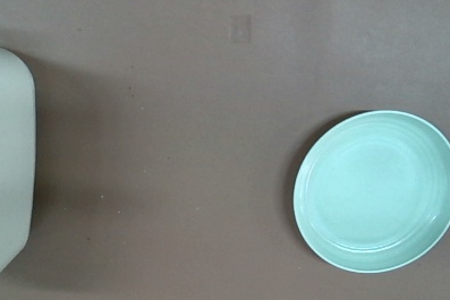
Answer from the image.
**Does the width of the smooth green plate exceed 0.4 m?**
No.

